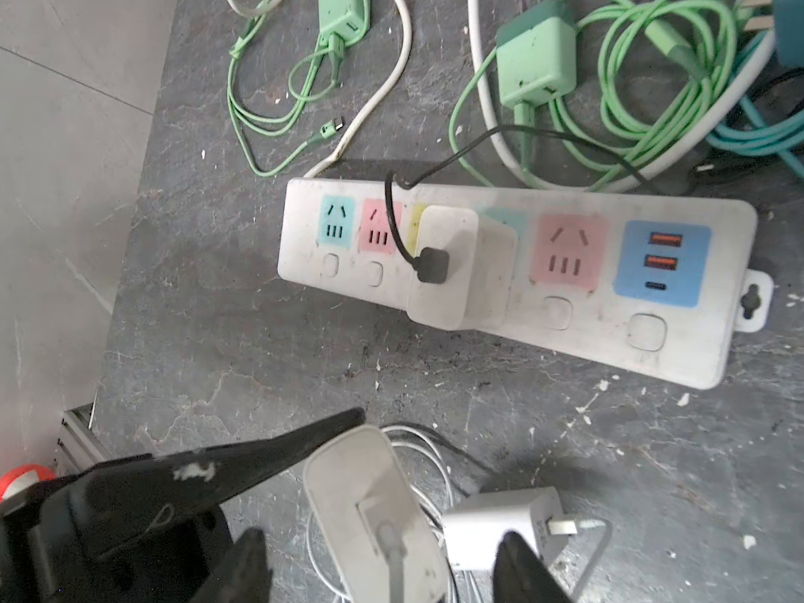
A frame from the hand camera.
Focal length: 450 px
Rotating the picture 90 degrees counterclockwise, which would sit farther left, the bulky white adapter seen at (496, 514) or the free pink socket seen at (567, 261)? Answer: the free pink socket
If a card slides sideways across the lens and the bulky white adapter is still visible after the white power strip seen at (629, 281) is hidden, which side did the card come from, right or left? Answer: right
If the white power strip is pushed straight away from the bulky white adapter, which way does the white power strip slide in the image, right or left? Answer: right
Suppose the picture is shown in a mirror. Does the free pink socket then appear on the right? Answer: no
With y growing downward, would a filter keeping objects whose y is smaller than the y of the free pink socket keep the bulky white adapter? Answer: no
